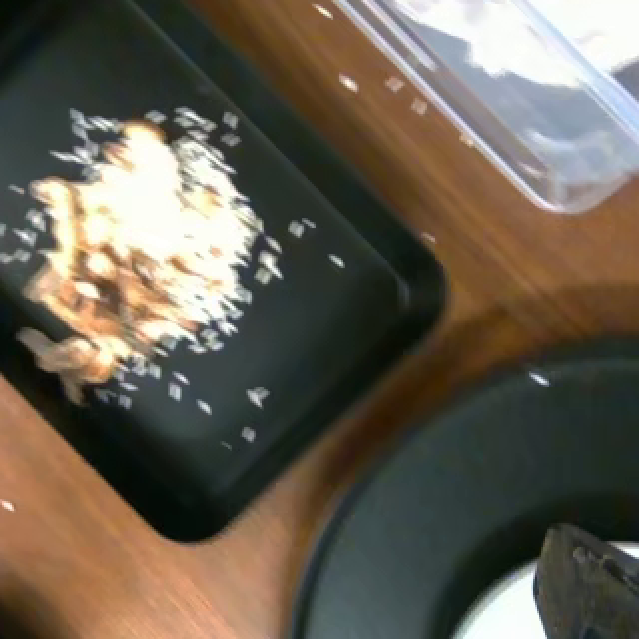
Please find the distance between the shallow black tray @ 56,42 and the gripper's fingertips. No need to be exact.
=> 33 centimeters
